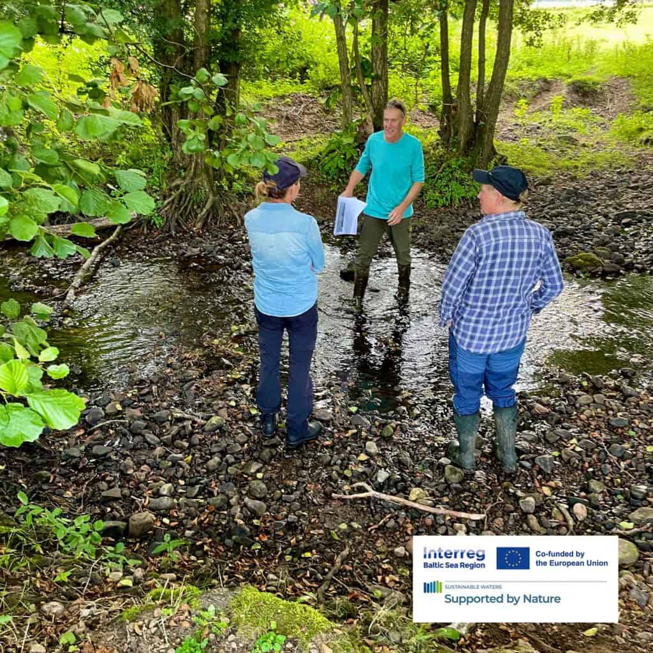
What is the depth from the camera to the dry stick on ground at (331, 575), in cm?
314.9
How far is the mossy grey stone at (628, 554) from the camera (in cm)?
324.6
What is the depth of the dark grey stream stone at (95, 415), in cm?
446.5
